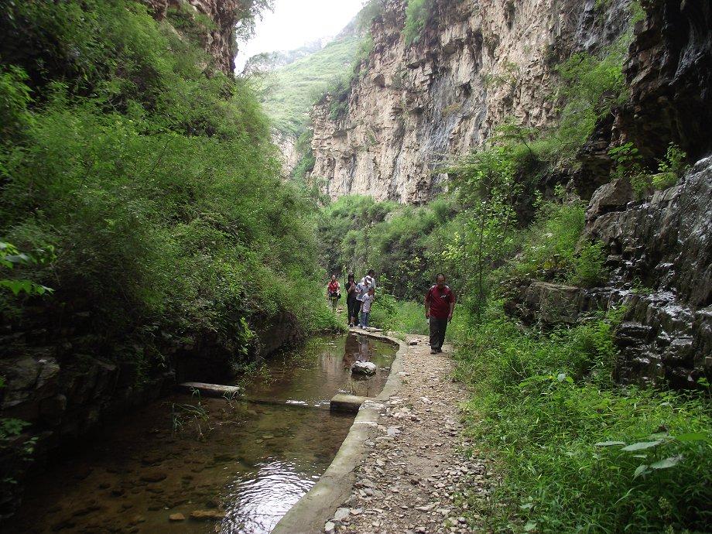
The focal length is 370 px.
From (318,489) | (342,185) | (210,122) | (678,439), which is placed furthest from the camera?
(342,185)

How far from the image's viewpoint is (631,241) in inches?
200

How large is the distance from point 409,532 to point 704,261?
12.1ft

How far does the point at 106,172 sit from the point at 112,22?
6088mm

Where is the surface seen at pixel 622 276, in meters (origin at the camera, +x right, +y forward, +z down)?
(3.62, 5.09, 0.13)

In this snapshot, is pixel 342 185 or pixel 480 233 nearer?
pixel 480 233

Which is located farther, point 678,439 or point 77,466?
point 77,466

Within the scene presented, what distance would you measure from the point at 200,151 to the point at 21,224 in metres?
5.53

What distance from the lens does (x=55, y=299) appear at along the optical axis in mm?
3877

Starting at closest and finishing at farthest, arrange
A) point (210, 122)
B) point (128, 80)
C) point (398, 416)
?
point (398, 416), point (128, 80), point (210, 122)

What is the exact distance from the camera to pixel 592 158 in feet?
25.9

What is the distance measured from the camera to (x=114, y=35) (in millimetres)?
8188

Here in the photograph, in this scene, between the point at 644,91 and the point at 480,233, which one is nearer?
the point at 644,91

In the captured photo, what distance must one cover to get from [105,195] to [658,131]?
25.3 ft

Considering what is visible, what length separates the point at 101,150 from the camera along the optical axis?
4.44 m

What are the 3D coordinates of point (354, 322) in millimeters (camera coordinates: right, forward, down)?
(-48, 15375, 2270)

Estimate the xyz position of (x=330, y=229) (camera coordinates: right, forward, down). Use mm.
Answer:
(-2430, 35125, -3517)

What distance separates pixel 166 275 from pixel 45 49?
195 inches

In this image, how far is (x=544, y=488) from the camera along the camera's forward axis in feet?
8.93

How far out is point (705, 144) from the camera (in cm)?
485

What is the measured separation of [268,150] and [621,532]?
1359 centimetres

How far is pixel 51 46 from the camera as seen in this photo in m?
6.39

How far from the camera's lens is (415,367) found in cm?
798
